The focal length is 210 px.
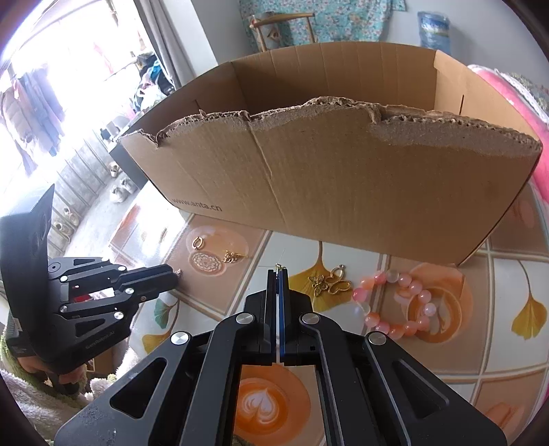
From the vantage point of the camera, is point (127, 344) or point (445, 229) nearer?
point (445, 229)

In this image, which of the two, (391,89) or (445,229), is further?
(391,89)

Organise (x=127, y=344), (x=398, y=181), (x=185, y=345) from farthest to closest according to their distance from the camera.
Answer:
(x=127, y=344) > (x=398, y=181) > (x=185, y=345)

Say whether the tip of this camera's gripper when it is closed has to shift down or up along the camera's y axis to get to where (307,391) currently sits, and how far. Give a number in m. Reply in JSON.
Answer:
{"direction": "down", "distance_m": 0.068}

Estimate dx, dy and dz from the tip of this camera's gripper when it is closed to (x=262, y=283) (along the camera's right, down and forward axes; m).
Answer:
(-0.015, 0.007, 0.027)

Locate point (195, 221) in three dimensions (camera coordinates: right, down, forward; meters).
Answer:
(-0.091, -0.004, 0.215)

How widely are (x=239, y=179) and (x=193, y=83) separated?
0.545 feet

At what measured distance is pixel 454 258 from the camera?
0.113 meters

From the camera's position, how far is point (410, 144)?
0.069 meters

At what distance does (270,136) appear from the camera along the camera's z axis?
9.5cm

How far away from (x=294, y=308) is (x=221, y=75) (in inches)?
11.31

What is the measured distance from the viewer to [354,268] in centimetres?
14.4

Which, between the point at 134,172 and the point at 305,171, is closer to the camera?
the point at 305,171

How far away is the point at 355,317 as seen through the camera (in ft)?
0.407

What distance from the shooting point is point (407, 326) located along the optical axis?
0.356ft

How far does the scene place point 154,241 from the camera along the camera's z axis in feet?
0.711

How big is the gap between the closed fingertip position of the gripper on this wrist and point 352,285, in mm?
50

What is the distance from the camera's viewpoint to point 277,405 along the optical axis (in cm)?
10.0

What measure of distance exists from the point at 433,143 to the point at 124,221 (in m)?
0.361

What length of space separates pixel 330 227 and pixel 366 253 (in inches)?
1.41

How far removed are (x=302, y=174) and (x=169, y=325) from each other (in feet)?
0.531

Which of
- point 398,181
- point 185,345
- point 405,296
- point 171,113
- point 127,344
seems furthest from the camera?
point 171,113

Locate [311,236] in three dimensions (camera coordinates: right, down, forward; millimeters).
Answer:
(24, 9, 163)

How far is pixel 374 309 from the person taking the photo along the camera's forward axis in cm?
12.3

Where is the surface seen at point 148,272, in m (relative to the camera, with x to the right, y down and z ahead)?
(-0.112, 0.039, 0.151)

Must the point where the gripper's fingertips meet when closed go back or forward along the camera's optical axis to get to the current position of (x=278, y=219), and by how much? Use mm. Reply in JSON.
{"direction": "forward", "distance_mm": 30}

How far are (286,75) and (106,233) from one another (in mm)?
1685
